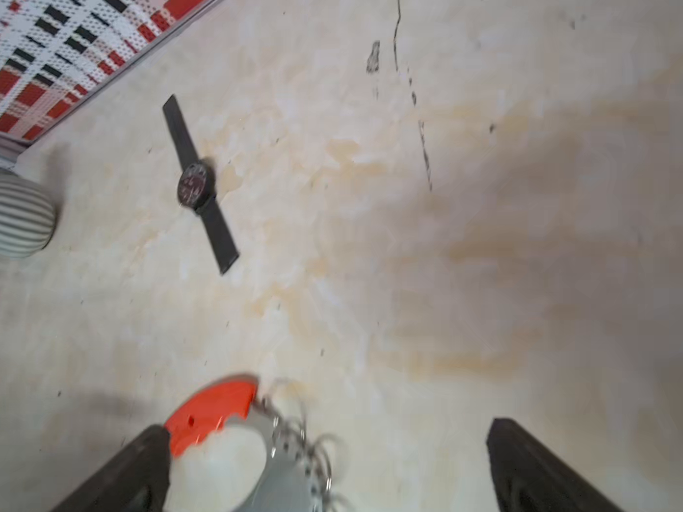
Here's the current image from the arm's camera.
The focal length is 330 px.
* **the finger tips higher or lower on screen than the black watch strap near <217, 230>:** lower
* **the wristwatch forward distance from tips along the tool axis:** 23 cm
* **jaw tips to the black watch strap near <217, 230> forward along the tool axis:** 19 cm
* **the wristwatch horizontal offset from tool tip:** 12 cm left
